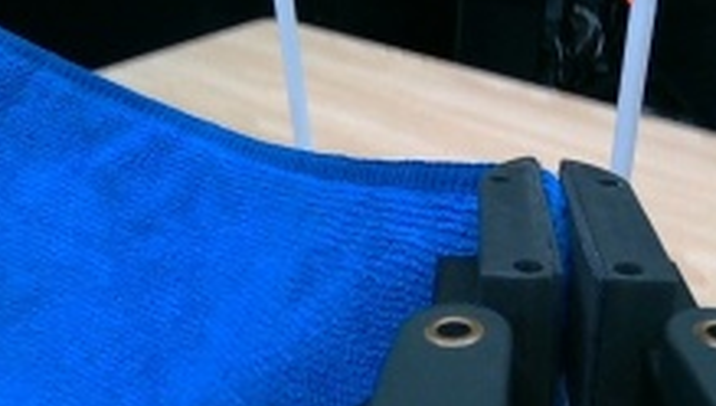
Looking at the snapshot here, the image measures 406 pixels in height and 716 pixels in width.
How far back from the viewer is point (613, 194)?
9.5cm

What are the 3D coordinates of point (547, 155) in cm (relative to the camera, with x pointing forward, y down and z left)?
(46.4, -3.2, -12.8)

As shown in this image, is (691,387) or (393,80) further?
(393,80)

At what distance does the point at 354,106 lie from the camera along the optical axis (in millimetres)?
548

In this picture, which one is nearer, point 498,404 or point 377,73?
point 498,404

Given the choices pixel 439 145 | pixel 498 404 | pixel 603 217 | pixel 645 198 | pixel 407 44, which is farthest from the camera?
pixel 407 44

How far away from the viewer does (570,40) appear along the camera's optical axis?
1.804m

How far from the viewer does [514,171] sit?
11.2cm

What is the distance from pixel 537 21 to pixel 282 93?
1.141 m

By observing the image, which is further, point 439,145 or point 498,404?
point 439,145

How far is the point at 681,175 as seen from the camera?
0.430m

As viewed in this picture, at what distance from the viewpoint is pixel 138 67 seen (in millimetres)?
637

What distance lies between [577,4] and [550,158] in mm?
1551

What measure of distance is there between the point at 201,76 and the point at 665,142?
14.73 inches

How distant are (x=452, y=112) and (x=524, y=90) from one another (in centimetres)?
7.3

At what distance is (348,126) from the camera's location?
1.701 ft

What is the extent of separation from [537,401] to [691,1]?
185.2 centimetres

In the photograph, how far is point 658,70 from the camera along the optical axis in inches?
74.73

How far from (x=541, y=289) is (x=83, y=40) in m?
1.414

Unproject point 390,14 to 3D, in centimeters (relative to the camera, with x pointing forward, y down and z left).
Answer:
(163.3, -43.0, -8.0)

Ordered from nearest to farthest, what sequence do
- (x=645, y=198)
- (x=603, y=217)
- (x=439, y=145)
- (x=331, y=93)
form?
(x=603, y=217) → (x=645, y=198) → (x=439, y=145) → (x=331, y=93)

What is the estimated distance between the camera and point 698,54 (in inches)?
63.38

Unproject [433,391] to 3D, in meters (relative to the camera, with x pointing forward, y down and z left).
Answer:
(0.063, 0.017, -0.007)
